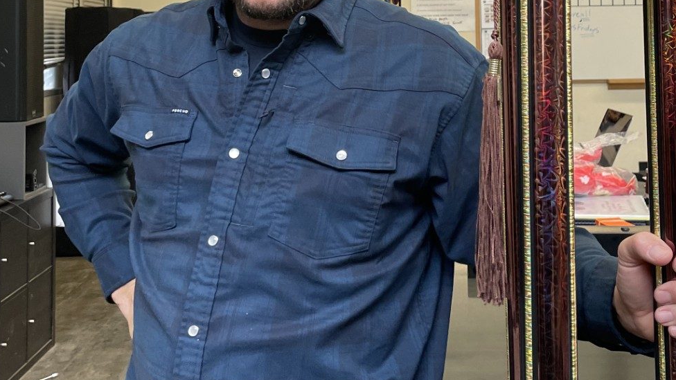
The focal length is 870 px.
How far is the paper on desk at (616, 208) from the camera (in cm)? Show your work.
Edge pixels: (574, 209), (649, 209)
Physical span ≈ 21.8 cm
Span in the image = 649 - 574 = 75 px
Depth = focal length × physical span / span in the image = 870 × 21.8 / 75 = 252.9 cm
